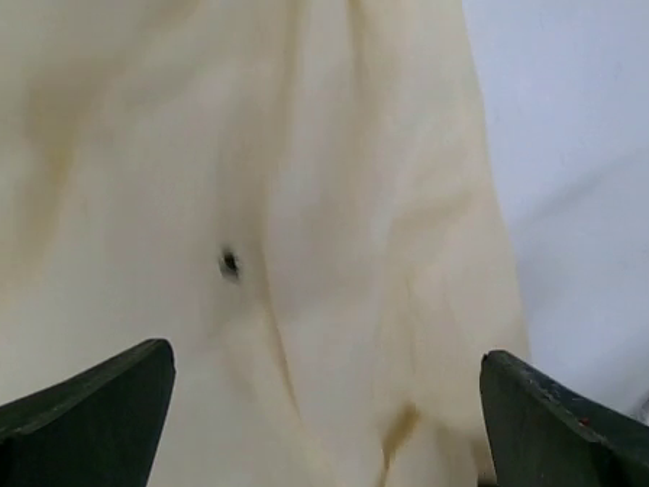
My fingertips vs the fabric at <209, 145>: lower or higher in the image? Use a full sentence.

The fingertips are lower in the image.

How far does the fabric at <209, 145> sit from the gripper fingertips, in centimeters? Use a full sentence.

The fabric at <209, 145> lies roughly 13.3 cm from the fingertips.

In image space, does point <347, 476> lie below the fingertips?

Yes.

